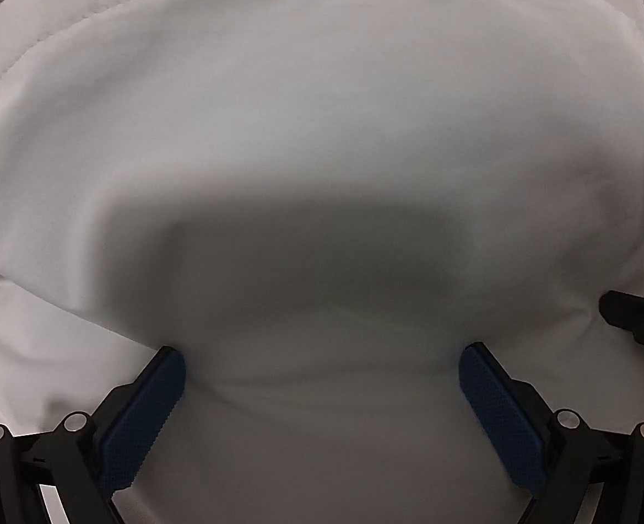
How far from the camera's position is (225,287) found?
0.107 m

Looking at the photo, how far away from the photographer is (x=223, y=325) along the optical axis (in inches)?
4.17

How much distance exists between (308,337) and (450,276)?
5.3 cm

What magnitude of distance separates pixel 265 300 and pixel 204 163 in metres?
0.053

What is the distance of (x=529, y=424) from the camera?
65 millimetres

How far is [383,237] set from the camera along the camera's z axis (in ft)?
0.364

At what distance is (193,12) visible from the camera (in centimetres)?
12.6

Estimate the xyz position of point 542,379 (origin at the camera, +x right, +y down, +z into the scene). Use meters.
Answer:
(0.088, 0.046, 0.108)

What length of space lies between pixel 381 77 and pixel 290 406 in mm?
125

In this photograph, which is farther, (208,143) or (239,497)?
(208,143)

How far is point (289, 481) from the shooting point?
0.094 metres

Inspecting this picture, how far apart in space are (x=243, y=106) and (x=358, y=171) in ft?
0.167

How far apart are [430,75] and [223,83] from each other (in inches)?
3.34

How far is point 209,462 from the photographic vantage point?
0.308ft

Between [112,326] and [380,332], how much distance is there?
0.094m

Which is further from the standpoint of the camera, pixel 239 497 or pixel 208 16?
pixel 208 16

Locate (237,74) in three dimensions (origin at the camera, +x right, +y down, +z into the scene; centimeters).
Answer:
(-3.4, -7.6, 12.0)

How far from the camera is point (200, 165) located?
11.1cm

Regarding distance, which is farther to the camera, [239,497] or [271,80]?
[271,80]

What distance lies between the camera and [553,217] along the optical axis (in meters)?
0.117

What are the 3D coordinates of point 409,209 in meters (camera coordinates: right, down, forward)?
(0.030, -0.018, 0.112)
